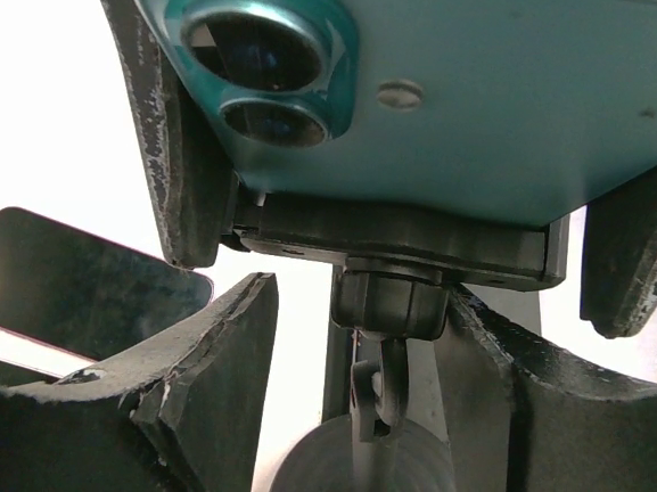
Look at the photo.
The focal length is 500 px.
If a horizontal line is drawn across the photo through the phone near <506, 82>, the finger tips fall below it.
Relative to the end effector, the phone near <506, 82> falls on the right.
